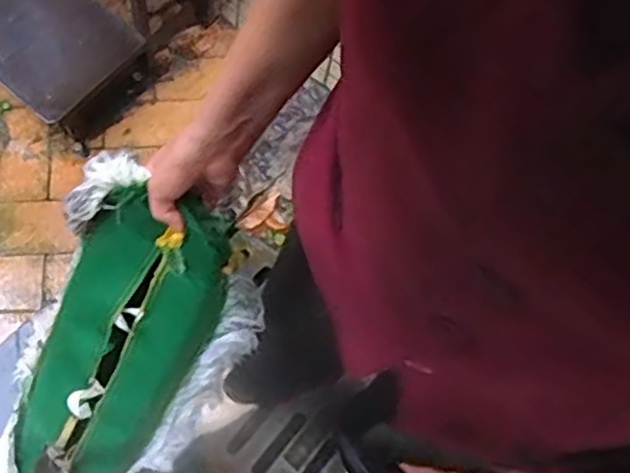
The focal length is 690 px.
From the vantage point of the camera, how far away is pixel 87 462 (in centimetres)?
77.4

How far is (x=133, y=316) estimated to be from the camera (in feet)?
2.23

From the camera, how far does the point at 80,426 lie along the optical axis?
76.6 cm

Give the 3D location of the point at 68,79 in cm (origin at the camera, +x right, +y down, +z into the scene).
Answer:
(-48.7, -30.9, 128.0)

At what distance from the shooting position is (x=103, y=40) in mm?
1350

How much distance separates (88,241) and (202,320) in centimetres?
13.8

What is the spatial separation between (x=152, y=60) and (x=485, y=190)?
1.34 meters

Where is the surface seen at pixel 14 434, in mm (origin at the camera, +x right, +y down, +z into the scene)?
(-371, 247, 825)

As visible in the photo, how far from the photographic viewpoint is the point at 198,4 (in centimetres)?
149.5

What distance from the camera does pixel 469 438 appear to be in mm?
498

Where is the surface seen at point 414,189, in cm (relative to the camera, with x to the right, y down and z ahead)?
(3.5, -1.9, 28.1)

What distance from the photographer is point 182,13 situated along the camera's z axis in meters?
1.52

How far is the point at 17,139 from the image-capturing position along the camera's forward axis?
1.36 m

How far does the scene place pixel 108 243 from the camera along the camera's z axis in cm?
66.0
